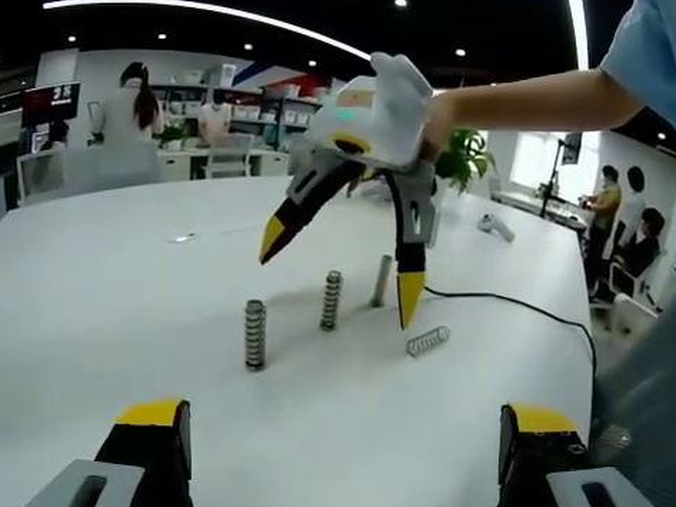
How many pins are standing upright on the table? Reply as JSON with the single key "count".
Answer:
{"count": 3}
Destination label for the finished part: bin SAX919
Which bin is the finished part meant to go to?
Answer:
The finished part is meant to go to bin SAX919.
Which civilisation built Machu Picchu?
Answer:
Machu Picchu was built by the Inca.
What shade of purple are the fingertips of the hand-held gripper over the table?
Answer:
The fingertips aren't purple; they are yellow.
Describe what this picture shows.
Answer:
A person's arm holds a gripper over a white table with small pins and coil springs on it, in an office where other people are in the background.
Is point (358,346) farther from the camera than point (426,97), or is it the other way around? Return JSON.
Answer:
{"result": "point (358,346)"}
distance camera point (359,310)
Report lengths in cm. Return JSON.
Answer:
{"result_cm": 32.5}
